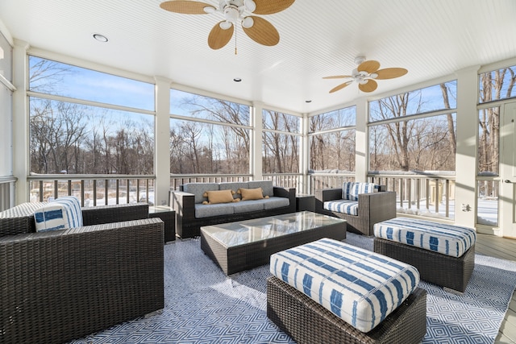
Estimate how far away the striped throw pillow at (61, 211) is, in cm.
139.3
